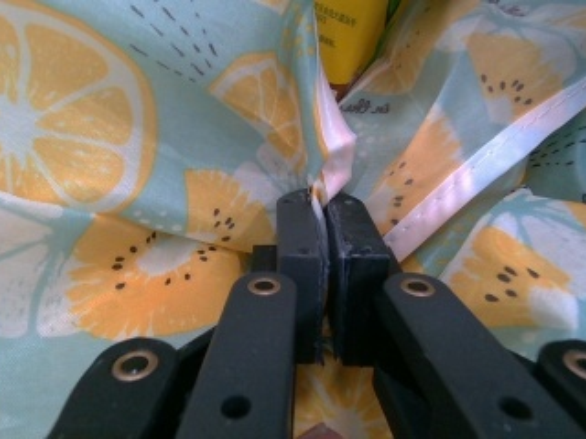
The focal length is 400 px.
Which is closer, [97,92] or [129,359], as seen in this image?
[129,359]

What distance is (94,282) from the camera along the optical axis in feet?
0.302

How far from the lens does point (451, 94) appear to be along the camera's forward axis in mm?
121

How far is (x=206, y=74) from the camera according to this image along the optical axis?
0.323ft

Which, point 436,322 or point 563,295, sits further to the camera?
point 563,295

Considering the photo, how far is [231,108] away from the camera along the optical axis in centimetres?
10.3

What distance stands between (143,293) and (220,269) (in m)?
0.019

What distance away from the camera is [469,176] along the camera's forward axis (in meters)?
0.102

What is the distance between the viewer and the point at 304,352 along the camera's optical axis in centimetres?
8.3

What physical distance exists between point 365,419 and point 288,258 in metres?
0.039

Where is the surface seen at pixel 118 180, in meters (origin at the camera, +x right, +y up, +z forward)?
(-0.042, 0.009, 0.093)

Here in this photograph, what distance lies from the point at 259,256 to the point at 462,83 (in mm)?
82

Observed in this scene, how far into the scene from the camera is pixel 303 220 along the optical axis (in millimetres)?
93

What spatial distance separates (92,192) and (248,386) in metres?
0.063

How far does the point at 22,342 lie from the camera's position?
0.273 feet

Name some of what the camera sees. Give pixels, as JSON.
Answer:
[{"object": "yellow carton", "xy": [352, 35]}]

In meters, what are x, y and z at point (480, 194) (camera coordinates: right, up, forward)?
(0.049, 0.007, 0.106)

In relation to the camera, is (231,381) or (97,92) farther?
(97,92)
